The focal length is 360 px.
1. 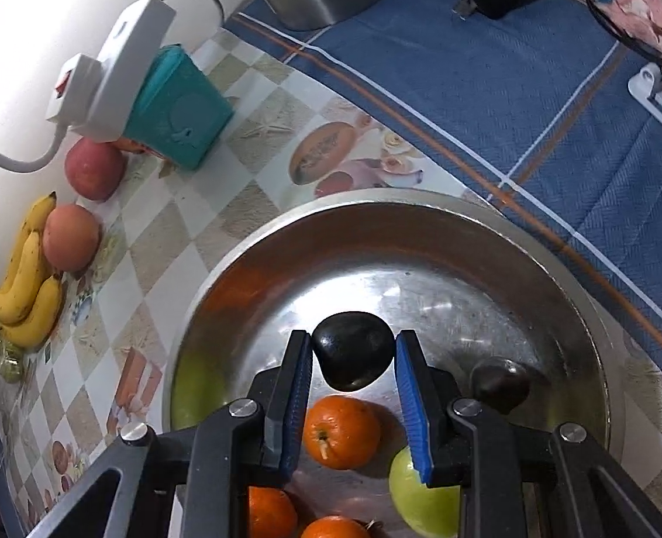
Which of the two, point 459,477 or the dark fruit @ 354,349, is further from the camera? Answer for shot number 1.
dark fruit @ 354,349

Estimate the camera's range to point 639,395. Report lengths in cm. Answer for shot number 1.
11.3

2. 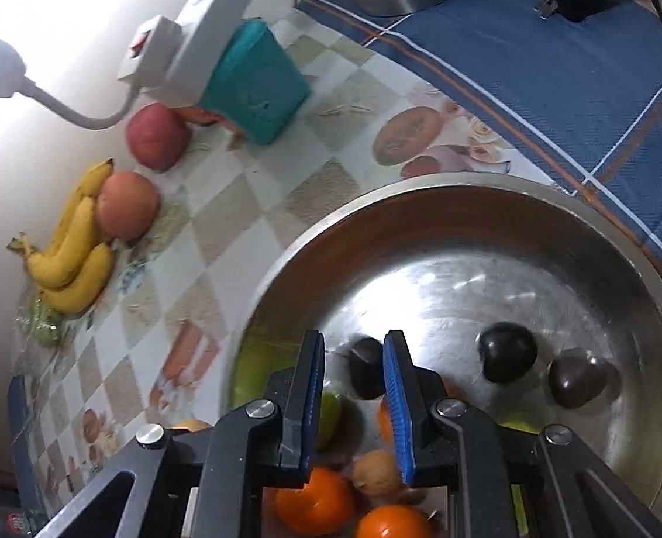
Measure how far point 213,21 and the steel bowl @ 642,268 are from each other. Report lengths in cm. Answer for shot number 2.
28.3

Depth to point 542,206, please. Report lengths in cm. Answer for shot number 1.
16.0

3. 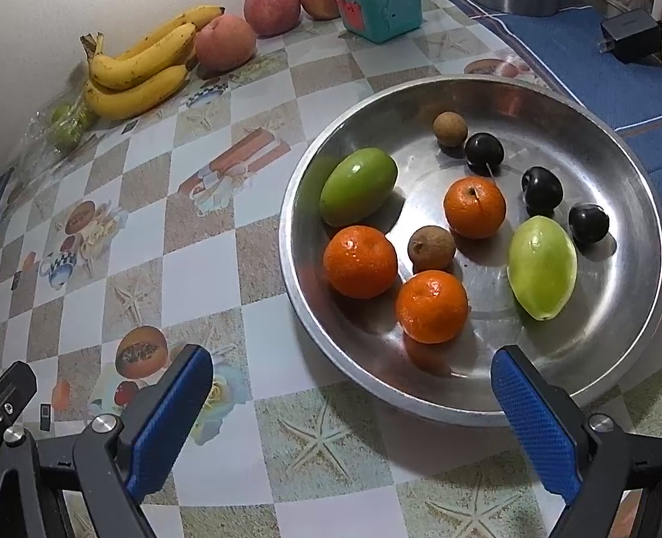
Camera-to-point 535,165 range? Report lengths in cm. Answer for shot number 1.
16.6

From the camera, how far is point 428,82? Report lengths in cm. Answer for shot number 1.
21.0

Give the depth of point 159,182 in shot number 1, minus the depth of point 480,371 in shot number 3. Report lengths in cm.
13.5

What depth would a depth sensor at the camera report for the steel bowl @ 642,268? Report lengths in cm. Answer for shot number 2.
10.4

